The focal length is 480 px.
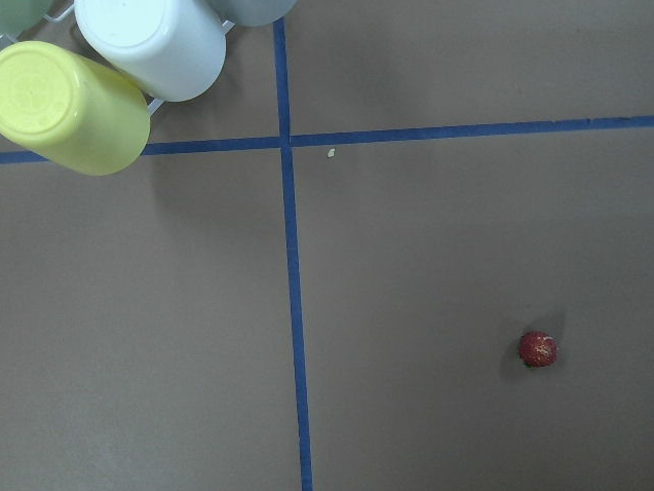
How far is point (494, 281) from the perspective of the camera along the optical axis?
0.42 metres

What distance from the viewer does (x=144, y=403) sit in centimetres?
42.4

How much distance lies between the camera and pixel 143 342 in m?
0.42

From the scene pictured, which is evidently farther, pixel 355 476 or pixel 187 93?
pixel 355 476

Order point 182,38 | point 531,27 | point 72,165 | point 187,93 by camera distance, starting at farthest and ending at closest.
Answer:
point 531,27 > point 187,93 > point 72,165 > point 182,38

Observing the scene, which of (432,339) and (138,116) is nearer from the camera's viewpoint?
(138,116)

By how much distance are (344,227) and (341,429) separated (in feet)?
0.59

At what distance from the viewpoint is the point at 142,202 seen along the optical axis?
1.358 ft

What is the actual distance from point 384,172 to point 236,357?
209mm

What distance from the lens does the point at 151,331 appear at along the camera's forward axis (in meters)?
0.42

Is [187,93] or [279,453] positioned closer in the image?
[187,93]

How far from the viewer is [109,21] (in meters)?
0.25

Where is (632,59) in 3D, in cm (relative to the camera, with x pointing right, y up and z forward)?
(26.4, 16.1, 41.1)

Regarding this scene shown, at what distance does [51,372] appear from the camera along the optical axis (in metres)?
0.42

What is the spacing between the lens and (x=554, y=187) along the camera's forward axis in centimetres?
41.7

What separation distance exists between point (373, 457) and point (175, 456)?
0.18 m

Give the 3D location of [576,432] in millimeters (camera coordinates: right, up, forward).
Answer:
(226, -170, 430)

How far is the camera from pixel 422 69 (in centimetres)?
41.0

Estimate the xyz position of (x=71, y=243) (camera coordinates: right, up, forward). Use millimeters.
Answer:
(-222, 1, 415)

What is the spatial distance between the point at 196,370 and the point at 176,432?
60 millimetres

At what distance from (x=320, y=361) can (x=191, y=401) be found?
121 mm

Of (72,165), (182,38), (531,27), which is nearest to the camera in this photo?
(182,38)

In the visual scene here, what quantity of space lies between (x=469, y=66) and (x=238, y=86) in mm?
199
